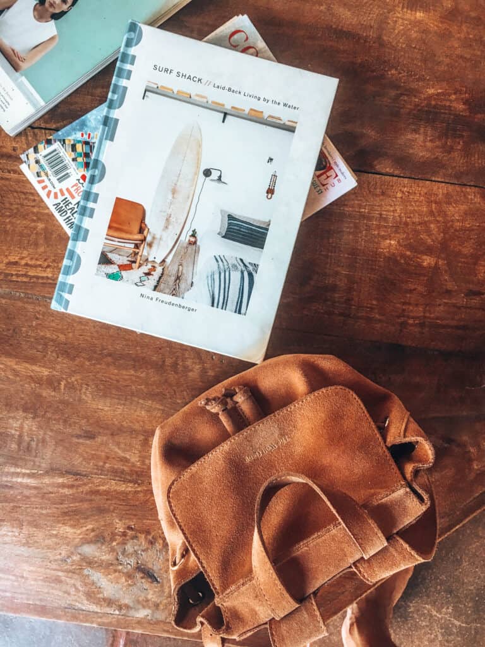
**Question:** How far does the book spine seen at (98, 167) extend at its longest, in millimeters?
**Answer:** 260 millimeters

**Question:** Estimate how far from the lens the book spine seen at (98, 167) is. Measure in millimeters.
**Answer:** 608 millimeters

